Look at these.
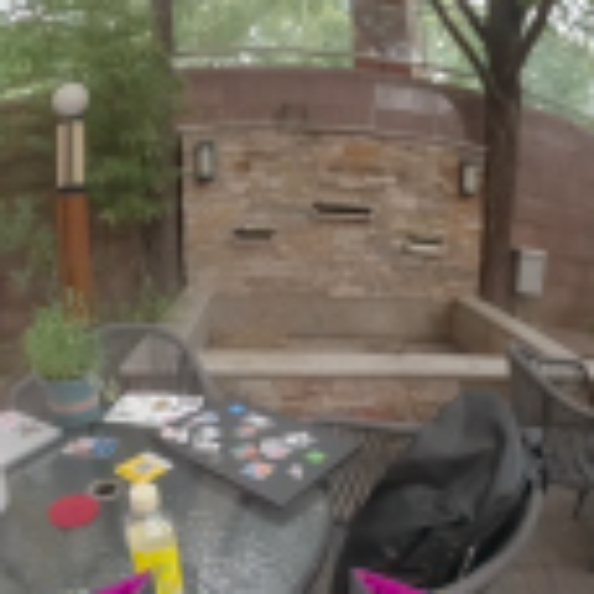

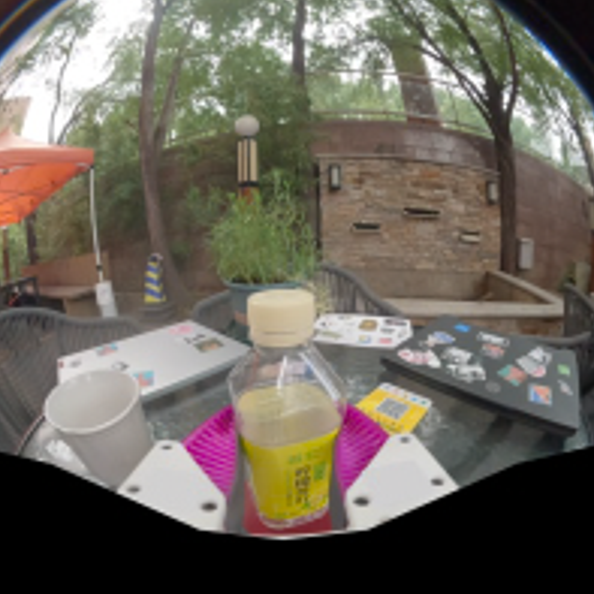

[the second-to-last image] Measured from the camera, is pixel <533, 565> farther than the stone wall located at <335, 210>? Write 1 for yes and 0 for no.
0
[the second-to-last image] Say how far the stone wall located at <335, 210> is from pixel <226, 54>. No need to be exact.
about 5 feet
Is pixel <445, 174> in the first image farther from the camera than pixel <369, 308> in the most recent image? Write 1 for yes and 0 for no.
1
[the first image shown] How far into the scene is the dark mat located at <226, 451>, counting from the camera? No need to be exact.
about 3 feet
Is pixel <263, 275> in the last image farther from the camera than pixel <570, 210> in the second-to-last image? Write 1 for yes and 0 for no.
0
